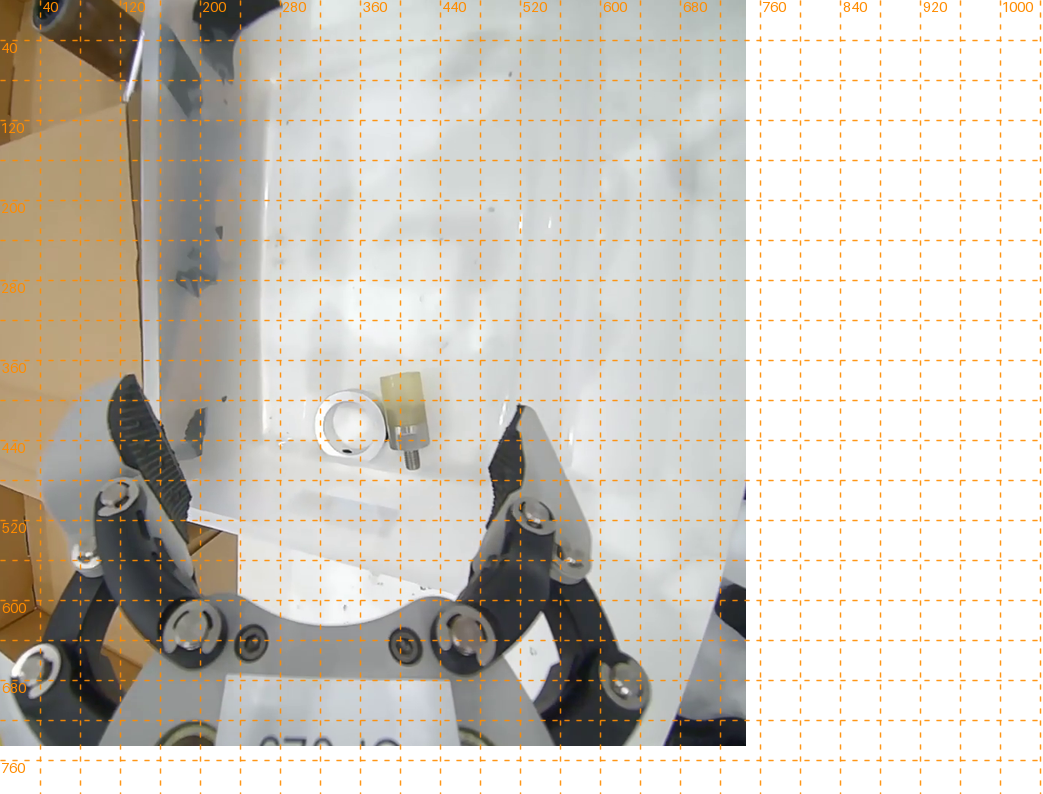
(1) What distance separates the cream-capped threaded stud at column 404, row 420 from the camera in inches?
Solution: 8.6
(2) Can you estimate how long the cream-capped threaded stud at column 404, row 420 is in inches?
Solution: 2.4
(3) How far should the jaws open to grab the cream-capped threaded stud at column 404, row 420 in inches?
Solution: 1.0
